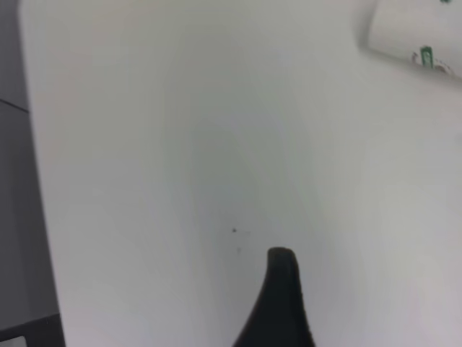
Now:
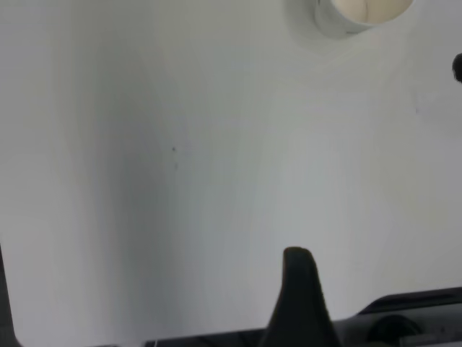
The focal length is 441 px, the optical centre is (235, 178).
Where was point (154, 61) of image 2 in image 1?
[210, 144]
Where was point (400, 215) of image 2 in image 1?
out of view
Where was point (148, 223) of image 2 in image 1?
[221, 319]
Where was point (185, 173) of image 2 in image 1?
[254, 255]
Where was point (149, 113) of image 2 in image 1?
[209, 197]
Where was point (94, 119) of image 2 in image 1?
[157, 212]
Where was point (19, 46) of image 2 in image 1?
[86, 154]
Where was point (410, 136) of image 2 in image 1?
out of view
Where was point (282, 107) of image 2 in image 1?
[352, 167]
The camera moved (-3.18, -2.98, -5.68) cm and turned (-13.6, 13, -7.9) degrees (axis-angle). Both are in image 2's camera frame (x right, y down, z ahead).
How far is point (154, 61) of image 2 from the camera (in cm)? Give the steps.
Match in image 1: (210, 144)
Lens distortion: small
Without the rotation = (210, 144) rotated by (13.6, -13, 7.9) degrees = (116, 20)
Parallax in y = 20 - 61 = -41 px
Pixels from centre = 20 - 178 = -158 px
Depth = (focal length × move down - pixels from centre × move ahead) / parallax = (441 × (-2.98) - (-158) × (-5.68)) / (-41) = (-1314.18 - 897.44) / (-41) = -2211.62 / (-41) = 53.9 cm
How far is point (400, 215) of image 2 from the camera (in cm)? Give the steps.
Match in image 1: out of view, so can't triangulate
Depth ≈ 54.2 cm
